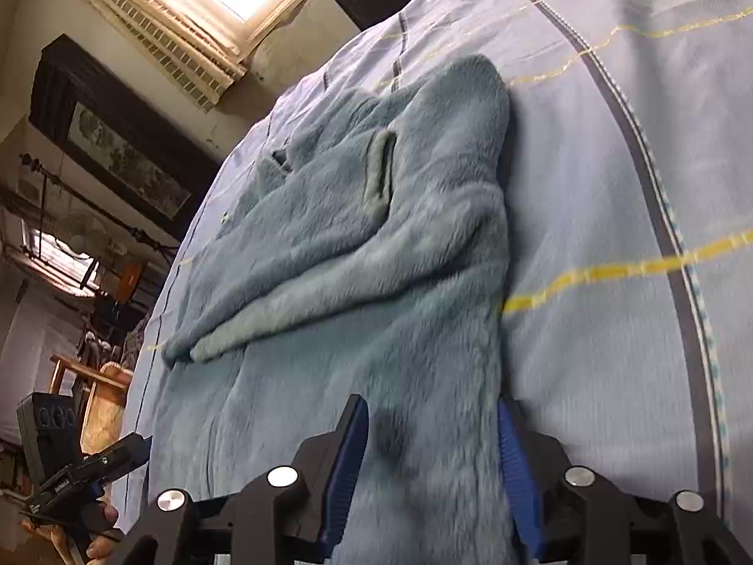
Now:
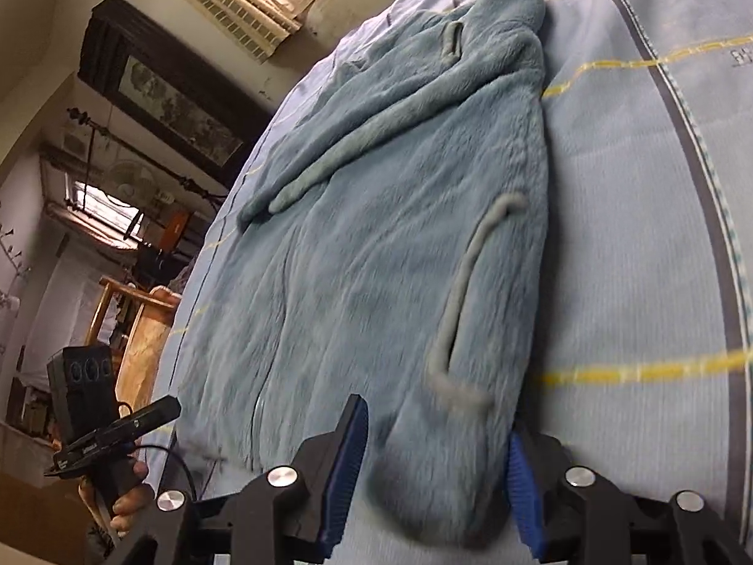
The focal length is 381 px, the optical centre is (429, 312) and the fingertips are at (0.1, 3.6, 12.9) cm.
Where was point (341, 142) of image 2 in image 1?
[250, 311]
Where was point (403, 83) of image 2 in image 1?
[316, 241]
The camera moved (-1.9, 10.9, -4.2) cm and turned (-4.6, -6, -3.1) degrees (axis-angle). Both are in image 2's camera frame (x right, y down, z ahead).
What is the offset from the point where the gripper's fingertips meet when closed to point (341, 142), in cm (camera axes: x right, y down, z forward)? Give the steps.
Match in image 1: (250, 311)
Lens distortion: too large to triangulate
Estimated depth ~ 27.1 cm
Right of the camera ~ -6.9 cm
Down from the camera ~ -13.3 cm
From the fingertips = (right, down, depth) - fingertips = (-6.9, -13.3, 27.1) - (0.1, 3.6, 12.9) = (-7.0, -16.9, 14.2) cm
Would closing now pinch that exact spot? no
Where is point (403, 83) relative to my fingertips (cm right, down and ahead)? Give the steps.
Match in image 1: (316, 241)
Lens distortion: too large to triangulate
Estimated depth ~ 23.6 cm
Right of the camera ~ -1.9 cm
Down from the camera ~ -16.4 cm
From the fingertips = (right, down, depth) - fingertips = (-1.9, -16.4, 23.6) - (0.1, 3.6, 12.9) = (-2.0, -20.0, 10.7) cm
Would closing now pinch that exact spot? no
